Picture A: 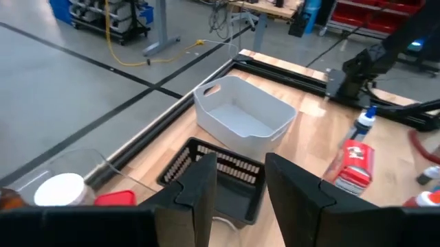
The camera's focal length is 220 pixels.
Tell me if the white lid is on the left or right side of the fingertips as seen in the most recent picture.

left

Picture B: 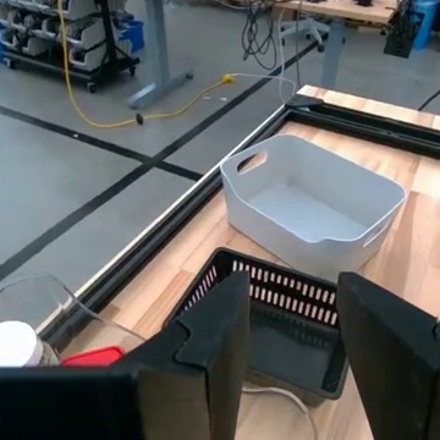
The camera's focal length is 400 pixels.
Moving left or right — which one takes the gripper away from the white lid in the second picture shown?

right

